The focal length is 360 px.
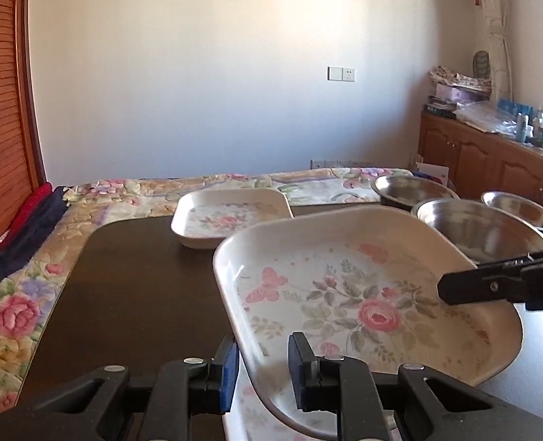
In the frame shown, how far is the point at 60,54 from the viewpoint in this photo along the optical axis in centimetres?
169.1

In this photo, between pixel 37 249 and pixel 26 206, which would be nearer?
pixel 37 249

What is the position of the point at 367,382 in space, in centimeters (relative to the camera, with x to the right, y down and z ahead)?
(2.5, 4.1, 8.4)

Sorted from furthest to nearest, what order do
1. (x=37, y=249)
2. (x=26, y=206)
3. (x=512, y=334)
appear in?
1. (x=26, y=206)
2. (x=37, y=249)
3. (x=512, y=334)

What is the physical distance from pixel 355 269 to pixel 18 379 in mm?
605

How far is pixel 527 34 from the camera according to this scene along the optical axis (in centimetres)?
149.1

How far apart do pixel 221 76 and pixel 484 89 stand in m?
1.57

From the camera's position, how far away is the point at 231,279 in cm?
19.9

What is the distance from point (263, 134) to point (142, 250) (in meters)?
1.79

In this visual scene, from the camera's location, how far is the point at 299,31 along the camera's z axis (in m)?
1.90

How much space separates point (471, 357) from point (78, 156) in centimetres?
225.7

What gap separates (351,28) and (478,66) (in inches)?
35.77

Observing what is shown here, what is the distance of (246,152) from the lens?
214.0 cm

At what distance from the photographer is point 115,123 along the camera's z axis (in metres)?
1.93

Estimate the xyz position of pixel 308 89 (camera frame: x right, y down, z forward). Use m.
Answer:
(0.215, -0.780, 2.046)

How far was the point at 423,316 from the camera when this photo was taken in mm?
186

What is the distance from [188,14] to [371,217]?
1990 mm

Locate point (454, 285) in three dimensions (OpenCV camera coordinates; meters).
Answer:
(0.105, 0.035, 0.187)

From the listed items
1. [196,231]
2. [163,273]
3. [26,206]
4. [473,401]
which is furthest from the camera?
[26,206]

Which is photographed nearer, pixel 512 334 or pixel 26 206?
pixel 512 334

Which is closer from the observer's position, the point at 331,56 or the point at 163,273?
the point at 163,273

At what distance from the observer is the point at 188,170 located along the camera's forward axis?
212.0 centimetres

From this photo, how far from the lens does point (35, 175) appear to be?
1.06 meters
